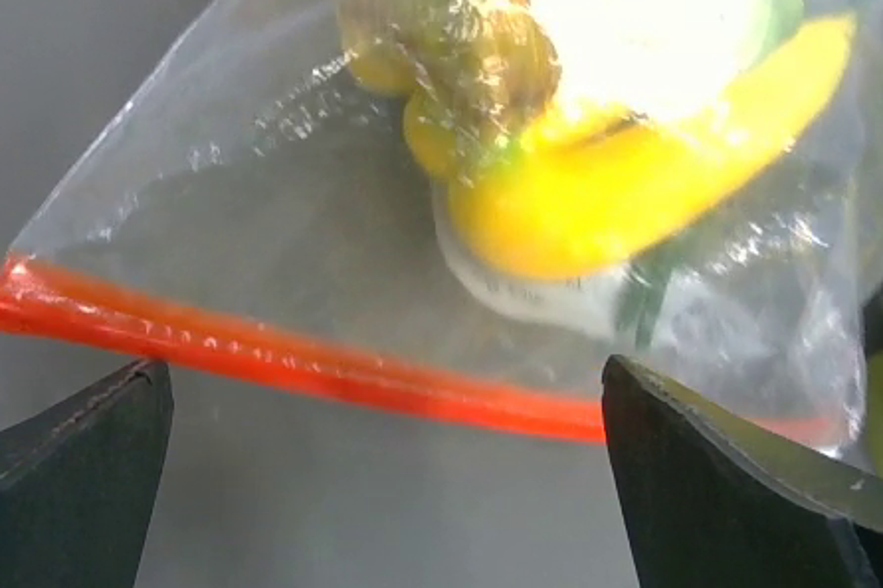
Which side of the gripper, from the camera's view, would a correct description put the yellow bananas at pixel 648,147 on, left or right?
Right
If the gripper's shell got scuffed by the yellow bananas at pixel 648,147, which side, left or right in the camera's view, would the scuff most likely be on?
Right
